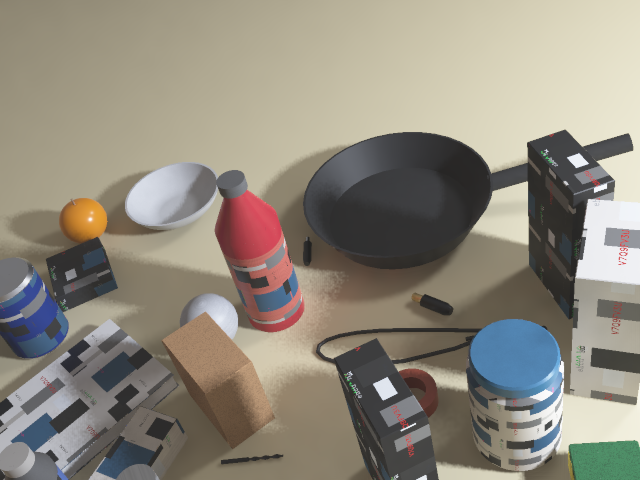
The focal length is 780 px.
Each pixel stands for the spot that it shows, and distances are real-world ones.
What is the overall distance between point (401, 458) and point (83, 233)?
0.622 meters

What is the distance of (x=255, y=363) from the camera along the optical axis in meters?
0.881

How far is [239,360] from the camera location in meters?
0.758

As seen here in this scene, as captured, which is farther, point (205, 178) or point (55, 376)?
point (205, 178)

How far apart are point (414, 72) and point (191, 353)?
0.668 m

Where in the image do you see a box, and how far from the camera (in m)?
(219, 379), 0.746 m

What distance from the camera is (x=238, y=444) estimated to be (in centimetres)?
80.6

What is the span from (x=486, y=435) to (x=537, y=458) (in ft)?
0.172

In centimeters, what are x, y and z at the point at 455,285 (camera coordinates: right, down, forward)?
(15.8, 5.3, 90.7)

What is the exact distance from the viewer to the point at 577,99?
1.115 metres

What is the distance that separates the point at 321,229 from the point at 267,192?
0.485ft

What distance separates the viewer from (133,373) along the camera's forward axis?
0.878 m

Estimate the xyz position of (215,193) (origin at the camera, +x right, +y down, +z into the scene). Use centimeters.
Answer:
(-14.3, -6.4, 106.4)

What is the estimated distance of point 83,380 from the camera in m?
0.885

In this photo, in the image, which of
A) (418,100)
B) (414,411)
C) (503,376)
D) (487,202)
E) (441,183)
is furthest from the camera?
(418,100)

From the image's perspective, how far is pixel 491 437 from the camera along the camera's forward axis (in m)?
0.699

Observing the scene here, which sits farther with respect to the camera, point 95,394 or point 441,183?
point 441,183

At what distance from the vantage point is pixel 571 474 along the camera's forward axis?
70.1 cm
